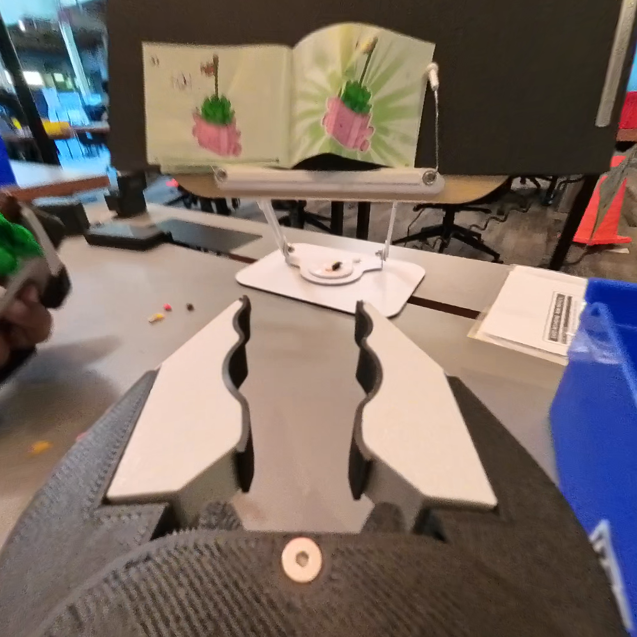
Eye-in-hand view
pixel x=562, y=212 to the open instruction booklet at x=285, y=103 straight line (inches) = 146.6
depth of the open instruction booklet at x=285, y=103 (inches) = 12.4
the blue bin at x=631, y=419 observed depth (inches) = 5.0
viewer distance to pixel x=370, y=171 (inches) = 11.7
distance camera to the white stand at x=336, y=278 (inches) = 17.0
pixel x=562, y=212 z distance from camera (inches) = 125.2
